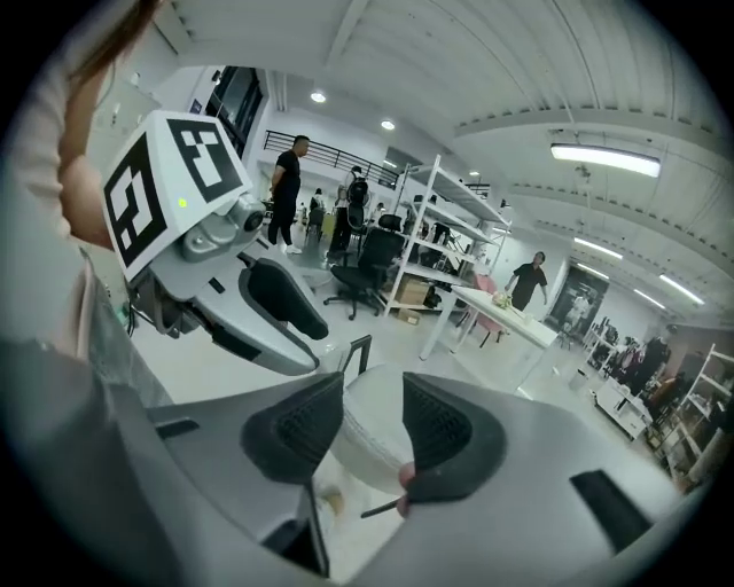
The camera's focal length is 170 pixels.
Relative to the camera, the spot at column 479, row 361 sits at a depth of 175 cm.
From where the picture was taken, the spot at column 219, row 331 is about 8 cm away.
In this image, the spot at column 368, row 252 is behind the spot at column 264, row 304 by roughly 192 cm.
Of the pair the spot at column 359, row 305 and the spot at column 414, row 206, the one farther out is the spot at column 359, row 305.
